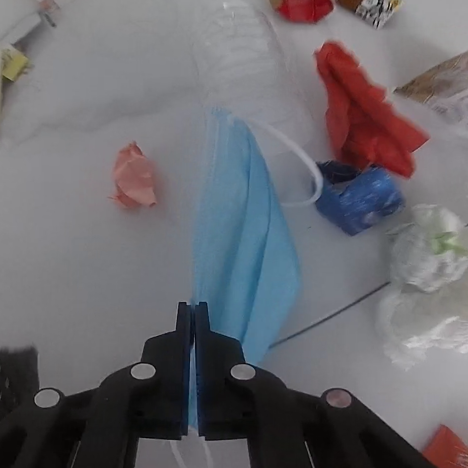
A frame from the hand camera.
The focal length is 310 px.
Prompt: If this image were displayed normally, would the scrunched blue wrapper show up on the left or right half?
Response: right

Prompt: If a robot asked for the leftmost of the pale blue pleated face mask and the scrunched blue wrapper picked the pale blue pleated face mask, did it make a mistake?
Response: no

